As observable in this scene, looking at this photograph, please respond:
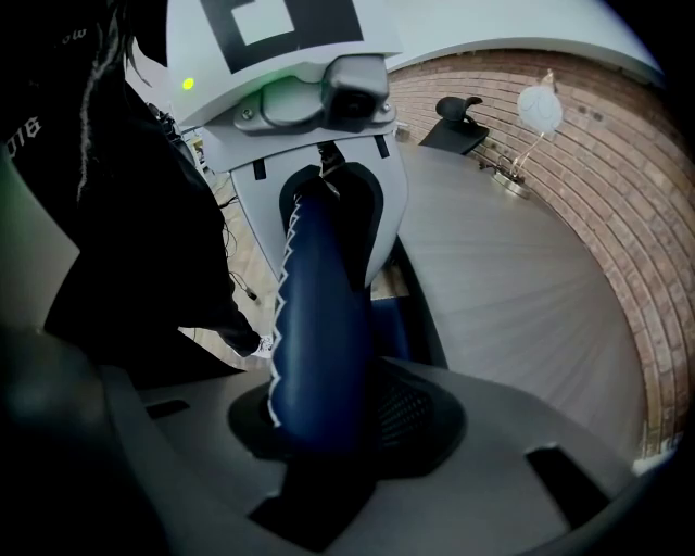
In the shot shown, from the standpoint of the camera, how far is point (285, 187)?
0.081m

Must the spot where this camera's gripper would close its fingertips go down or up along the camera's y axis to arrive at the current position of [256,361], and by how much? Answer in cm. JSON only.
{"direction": "down", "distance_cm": 41.6}

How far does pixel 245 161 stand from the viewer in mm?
67

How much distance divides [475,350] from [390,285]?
926 mm

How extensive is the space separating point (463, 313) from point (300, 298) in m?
0.130

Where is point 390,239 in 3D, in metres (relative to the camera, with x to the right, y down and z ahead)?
(0.031, -0.025, 0.113)

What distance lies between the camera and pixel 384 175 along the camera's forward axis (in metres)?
0.090

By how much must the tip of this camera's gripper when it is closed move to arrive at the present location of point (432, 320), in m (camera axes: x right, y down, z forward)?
(0.074, -0.017, 0.010)

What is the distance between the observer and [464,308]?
12.1 cm

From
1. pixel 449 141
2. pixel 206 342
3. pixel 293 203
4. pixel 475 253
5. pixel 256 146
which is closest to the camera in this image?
pixel 256 146

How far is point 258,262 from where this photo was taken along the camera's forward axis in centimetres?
112.7

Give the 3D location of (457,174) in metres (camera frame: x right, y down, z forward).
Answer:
(0.283, -0.257, 0.332)

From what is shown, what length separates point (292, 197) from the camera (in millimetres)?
90

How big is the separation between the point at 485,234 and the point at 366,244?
0.200 meters

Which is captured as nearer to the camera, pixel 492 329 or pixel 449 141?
pixel 492 329

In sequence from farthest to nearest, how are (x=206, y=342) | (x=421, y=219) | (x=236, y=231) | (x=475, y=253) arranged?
(x=236, y=231), (x=206, y=342), (x=421, y=219), (x=475, y=253)

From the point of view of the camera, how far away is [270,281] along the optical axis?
3.390 feet

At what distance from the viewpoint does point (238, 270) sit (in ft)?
3.549

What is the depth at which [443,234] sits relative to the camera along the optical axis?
17.8cm

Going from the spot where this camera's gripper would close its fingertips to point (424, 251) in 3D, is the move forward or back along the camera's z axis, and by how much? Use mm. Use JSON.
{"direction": "forward", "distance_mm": 52}

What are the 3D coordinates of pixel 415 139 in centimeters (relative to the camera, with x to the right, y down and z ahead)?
(69.6, -137.9, 131.2)

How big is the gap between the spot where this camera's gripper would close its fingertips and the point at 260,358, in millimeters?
903

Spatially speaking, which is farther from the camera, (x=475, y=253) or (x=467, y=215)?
(x=467, y=215)

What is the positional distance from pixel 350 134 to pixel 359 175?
0.081 ft

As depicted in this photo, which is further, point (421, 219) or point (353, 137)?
point (421, 219)

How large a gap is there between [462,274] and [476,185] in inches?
13.21
